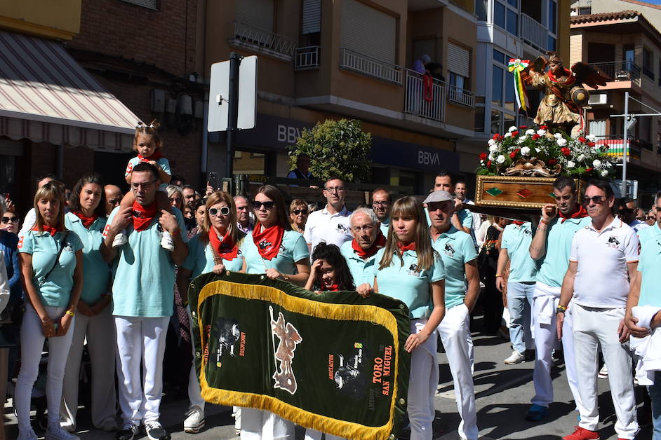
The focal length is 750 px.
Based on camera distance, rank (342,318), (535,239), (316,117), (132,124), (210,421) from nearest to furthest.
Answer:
(342,318) → (210,421) → (535,239) → (132,124) → (316,117)

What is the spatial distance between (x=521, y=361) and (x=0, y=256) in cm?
657

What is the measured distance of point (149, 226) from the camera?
6057mm

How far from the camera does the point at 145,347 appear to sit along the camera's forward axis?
236 inches

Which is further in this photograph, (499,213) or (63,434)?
(499,213)

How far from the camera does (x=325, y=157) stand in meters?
14.2

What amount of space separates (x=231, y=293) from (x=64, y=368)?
1.46m

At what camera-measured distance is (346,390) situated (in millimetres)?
5080

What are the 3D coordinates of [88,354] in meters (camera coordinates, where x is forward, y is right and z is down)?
(6.41, -2.11, 1.18)

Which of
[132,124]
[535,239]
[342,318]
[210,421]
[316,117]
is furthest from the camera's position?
[316,117]

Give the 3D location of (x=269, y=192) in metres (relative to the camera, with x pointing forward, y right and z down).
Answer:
(6.01, -0.49, -0.22)

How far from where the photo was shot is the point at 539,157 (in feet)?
30.6

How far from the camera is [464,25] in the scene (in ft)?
78.2

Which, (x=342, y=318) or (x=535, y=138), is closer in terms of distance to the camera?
(x=342, y=318)

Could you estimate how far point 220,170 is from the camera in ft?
52.4

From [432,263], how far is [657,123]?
44.6 metres

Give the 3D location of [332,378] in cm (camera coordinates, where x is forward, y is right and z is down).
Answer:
(516, 1, 109)

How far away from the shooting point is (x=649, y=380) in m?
5.62

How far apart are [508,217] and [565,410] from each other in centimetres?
299

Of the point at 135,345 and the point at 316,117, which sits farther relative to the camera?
the point at 316,117

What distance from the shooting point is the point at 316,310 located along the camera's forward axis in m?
5.27

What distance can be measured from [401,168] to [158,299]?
653 inches

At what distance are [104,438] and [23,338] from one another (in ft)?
3.49
